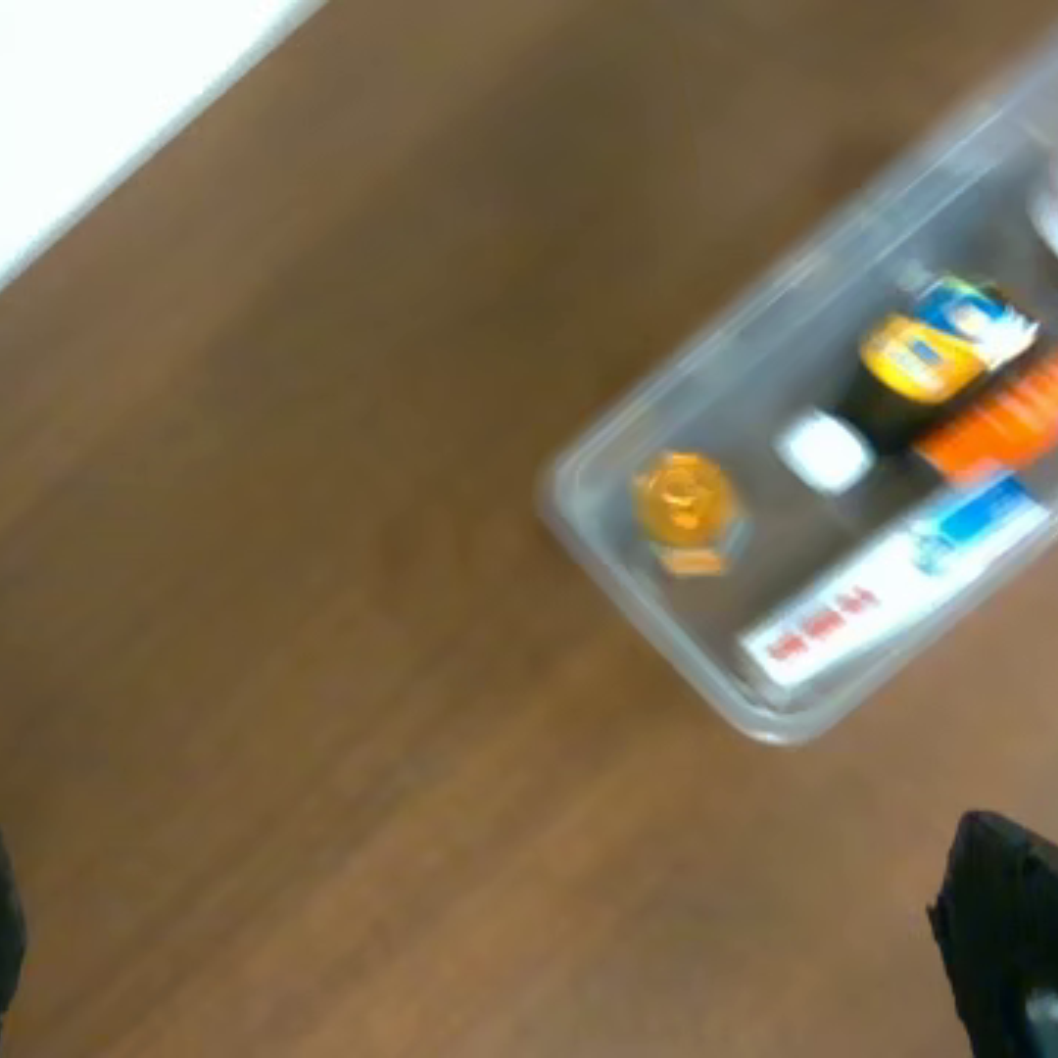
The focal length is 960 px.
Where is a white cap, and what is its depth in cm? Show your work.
Position in the image: (827, 454)
Edges: (794, 421), (853, 479)
Span in the image = sqrt((853 - 794)^2 + (479 - 421)^2) = 83 px
Real span: about 3.5 cm
Depth = focal length * real span / span in the image = 960 * 3.5 / 83 = 40.5 cm
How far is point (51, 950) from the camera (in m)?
0.456
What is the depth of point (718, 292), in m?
0.474
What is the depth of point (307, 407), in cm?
51.4
